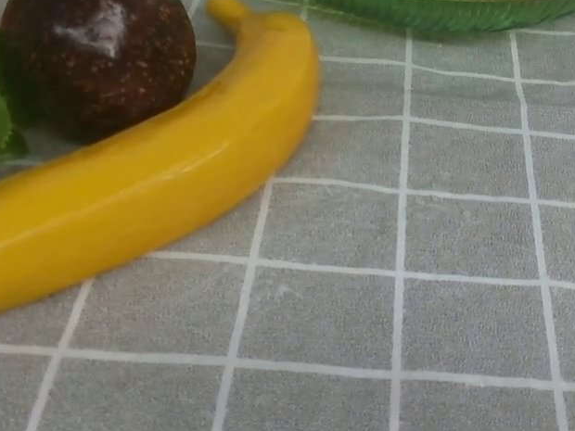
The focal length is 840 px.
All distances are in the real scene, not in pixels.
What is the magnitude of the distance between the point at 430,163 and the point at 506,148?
33mm

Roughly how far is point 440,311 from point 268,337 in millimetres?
55

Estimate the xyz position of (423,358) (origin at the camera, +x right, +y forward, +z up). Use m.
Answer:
(0.041, 0.255, -0.044)

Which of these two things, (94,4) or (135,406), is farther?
(94,4)

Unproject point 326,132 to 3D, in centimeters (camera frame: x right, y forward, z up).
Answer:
(1.5, 33.0, 3.3)

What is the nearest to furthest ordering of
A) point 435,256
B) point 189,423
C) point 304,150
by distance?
point 189,423
point 435,256
point 304,150

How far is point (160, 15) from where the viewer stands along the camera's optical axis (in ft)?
0.988

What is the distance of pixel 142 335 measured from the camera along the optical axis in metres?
0.263

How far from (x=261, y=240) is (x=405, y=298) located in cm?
5.4

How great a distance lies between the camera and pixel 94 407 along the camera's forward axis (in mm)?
246

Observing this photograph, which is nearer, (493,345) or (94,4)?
(493,345)

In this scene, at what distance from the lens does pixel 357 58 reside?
1.194ft

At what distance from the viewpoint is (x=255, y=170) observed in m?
0.287

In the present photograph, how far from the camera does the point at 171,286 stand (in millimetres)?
276

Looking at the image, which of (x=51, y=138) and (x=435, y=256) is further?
(x=51, y=138)

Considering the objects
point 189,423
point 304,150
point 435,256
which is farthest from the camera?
point 304,150

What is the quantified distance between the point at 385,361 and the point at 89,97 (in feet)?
0.441

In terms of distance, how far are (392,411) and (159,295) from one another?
0.271ft

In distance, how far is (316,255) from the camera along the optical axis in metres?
0.284

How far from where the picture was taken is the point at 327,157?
319mm

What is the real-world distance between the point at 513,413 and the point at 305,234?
0.305ft

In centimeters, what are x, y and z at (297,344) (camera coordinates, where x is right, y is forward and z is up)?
(0.3, 25.9, -3.9)

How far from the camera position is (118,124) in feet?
0.995
